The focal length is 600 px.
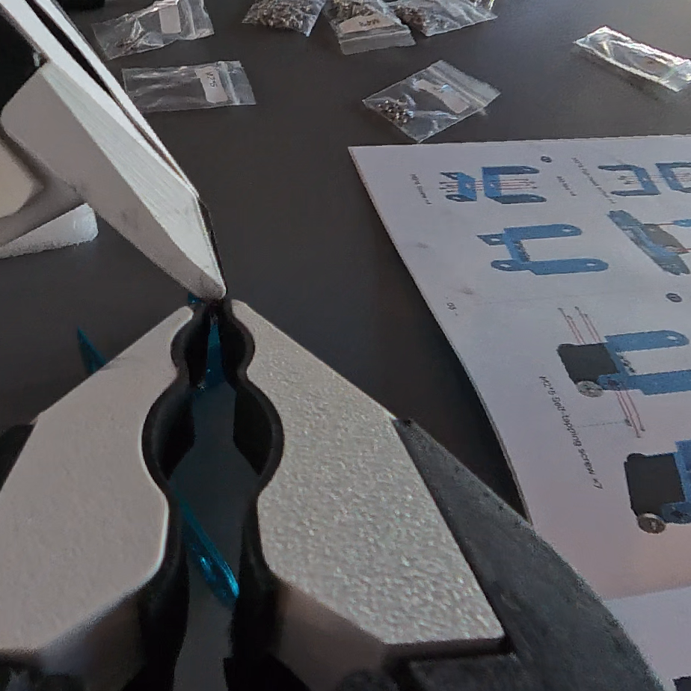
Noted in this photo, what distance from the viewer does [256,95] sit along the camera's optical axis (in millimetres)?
301

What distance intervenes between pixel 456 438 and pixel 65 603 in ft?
0.52

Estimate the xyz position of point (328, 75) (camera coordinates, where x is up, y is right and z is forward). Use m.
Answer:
(0.141, -0.013, 0.323)

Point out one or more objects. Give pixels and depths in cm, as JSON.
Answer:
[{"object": "blue bracket", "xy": [207, 566], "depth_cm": 15.7}]

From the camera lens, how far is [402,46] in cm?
35.6

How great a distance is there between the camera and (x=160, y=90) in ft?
0.93

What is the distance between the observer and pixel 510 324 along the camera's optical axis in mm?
232

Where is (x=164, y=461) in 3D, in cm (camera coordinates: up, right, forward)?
(-2.0, -3.1, 9.7)

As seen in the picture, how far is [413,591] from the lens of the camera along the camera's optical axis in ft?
0.24

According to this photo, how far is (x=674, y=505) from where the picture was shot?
0.660ft

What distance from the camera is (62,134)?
0.349ft

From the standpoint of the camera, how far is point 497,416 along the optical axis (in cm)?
20.3
